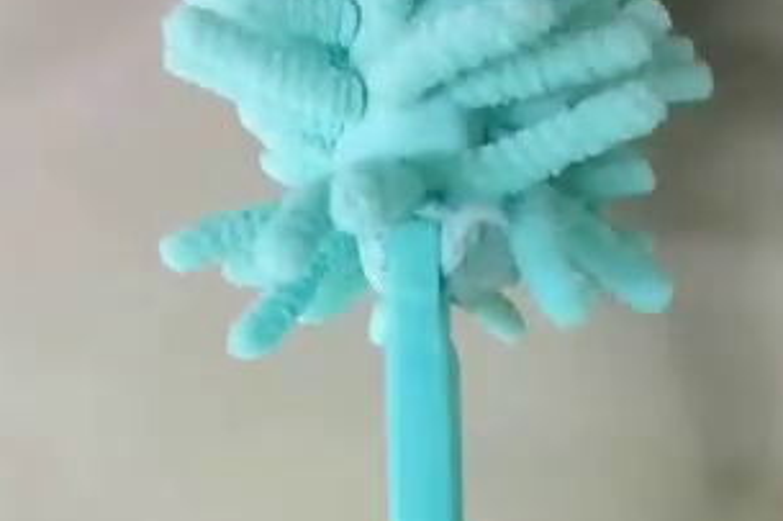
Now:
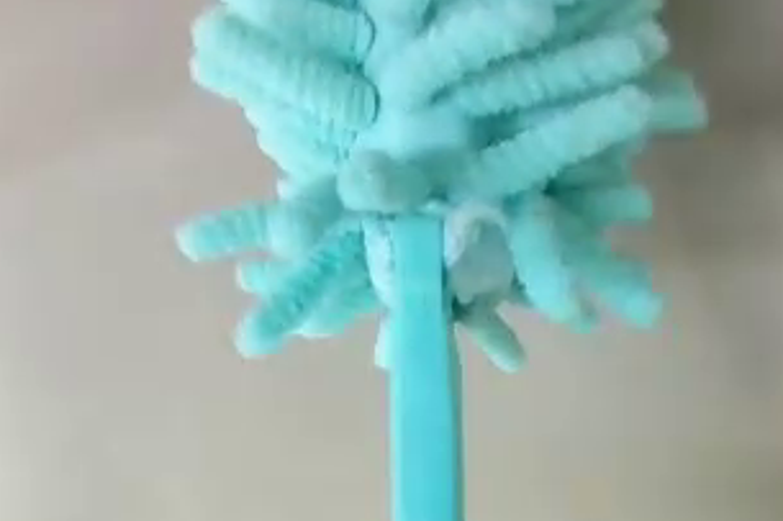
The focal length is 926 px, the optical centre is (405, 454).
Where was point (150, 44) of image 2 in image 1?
[62, 2]
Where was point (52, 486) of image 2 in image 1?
out of view
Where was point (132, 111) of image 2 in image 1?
[45, 71]
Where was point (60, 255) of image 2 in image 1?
out of view
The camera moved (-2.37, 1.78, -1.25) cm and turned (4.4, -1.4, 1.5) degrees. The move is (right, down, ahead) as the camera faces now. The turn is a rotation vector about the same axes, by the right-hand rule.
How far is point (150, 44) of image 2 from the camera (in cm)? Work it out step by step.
In image 1: (62, 2)
Lens distortion: too large to triangulate
Estimated depth ≈ 31.6 cm
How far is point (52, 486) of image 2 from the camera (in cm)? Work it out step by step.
In image 1: out of view, so can't triangulate
Estimated depth ≈ 43.6 cm
